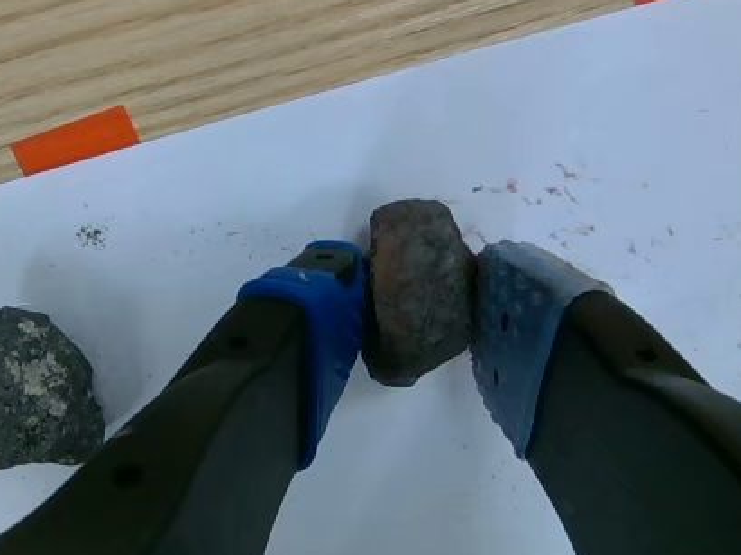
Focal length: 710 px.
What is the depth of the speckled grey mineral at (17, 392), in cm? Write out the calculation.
Actual span: about 2.5 cm
Edge pixels: (10, 306), (23, 464)
Span in the image = sqrt((23 - 10)^2 + (464 - 306)^2) = 159 px
Distance from the camera = focal length * actual span / span in the image = 710 * 2.5 / 159 = 11.2 cm
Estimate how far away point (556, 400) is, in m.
0.121
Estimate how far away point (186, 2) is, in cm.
11.0
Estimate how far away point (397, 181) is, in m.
0.120
